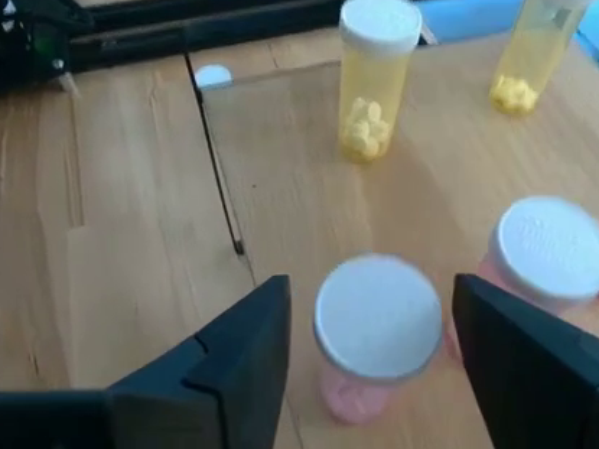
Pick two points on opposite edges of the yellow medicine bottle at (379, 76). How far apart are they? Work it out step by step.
Physical span ≈ 2.3 cm
Edges: (340, 76), (404, 77)
Span in pixels = √((404 - 340)² + (77 - 76)²) = 64 px
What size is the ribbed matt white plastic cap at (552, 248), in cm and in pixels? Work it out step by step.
Physical span ≈ 2.6 cm
Edges: (510, 206), (597, 293)
Span in pixels = √((597 - 510)² + (293 - 206)²) = 123 px
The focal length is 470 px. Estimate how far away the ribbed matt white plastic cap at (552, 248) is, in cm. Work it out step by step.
Distance = focal length × physical span / span in pixels = 470 × 2.6 / 123 = 9.9 cm
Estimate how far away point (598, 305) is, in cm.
16.4
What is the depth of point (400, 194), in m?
0.186
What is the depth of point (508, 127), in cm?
21.0
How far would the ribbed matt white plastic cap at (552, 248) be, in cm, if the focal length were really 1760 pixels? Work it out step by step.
Distance = focal length × physical span / span in pixels = 1760 × 2.6 / 123 = 37.2 cm
